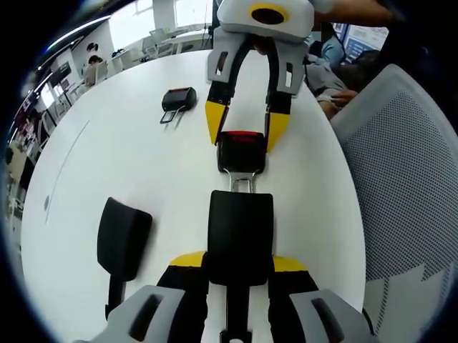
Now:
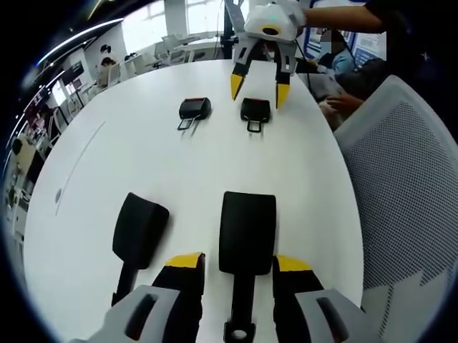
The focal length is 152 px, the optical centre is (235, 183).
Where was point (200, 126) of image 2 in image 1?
[184, 118]
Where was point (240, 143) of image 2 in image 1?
hidden
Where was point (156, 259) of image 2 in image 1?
[143, 269]
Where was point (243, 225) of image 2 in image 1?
[233, 232]
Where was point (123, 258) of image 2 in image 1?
[109, 270]
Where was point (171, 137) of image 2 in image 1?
[154, 133]
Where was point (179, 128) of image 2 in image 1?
[161, 121]
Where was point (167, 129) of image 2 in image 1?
[150, 125]
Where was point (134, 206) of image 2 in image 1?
[114, 213]
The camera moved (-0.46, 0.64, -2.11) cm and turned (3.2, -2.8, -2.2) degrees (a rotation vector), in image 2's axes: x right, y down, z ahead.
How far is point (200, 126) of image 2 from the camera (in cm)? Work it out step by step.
In image 1: (184, 118)
Lens distortion: too large to triangulate
Depth ≈ 24.3 cm
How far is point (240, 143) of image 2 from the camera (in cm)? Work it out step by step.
In image 1: hidden, so can't triangulate
Depth ≈ 22.1 cm
